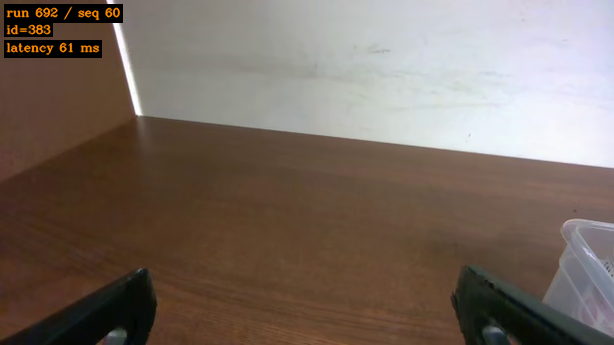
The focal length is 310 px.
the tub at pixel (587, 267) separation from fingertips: 23.6 cm
